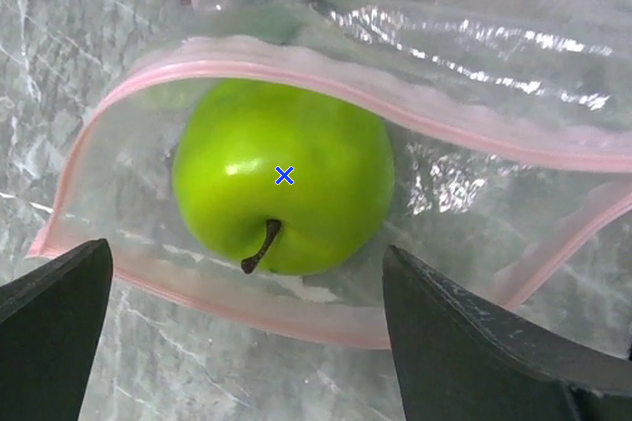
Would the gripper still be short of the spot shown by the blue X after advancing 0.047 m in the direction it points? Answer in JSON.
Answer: {"result": false}
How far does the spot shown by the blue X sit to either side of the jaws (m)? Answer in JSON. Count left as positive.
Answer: {"left_m": -0.011}
